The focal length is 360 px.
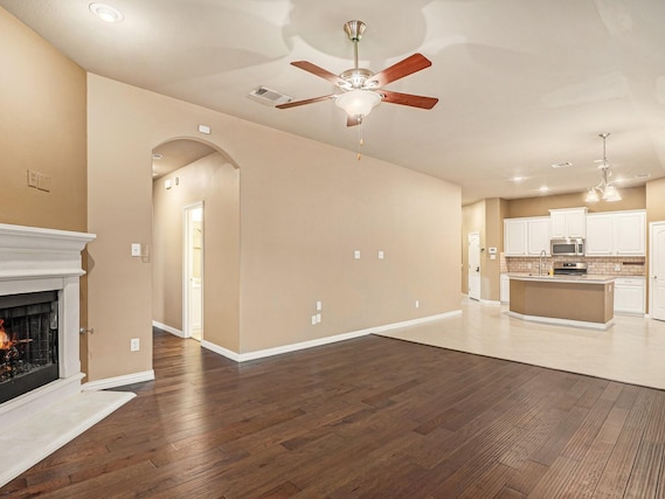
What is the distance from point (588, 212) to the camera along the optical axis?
9160mm

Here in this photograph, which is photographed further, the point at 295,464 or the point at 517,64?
the point at 517,64

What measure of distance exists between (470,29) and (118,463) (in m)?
3.79

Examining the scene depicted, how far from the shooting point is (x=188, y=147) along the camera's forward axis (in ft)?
16.5

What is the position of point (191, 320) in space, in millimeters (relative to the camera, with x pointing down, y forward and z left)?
(1155, 5812, 2294)

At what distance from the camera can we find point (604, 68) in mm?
3232

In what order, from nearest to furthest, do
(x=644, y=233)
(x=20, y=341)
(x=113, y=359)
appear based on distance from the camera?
(x=20, y=341) < (x=113, y=359) < (x=644, y=233)

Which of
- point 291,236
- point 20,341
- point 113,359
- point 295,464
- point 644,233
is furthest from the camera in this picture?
point 644,233

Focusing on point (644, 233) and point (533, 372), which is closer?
point (533, 372)

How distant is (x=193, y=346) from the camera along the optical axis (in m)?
5.20

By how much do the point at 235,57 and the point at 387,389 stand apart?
10.9 feet

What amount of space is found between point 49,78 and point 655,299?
420 inches

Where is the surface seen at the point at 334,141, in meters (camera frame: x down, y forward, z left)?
(-1.59, 5.36, -0.03)

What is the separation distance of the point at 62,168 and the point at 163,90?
1260 millimetres

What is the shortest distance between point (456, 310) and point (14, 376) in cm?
776

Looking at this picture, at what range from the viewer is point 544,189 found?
9014mm

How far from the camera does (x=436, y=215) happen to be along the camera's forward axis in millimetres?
7780

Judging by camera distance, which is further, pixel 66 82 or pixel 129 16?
pixel 66 82

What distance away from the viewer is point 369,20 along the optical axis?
8.41ft

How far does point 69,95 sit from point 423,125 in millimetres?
3813

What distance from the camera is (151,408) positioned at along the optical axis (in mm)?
3041

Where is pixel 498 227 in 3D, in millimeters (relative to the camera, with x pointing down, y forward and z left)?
(-620, 10219, -4622)

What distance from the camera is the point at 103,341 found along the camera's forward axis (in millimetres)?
3423
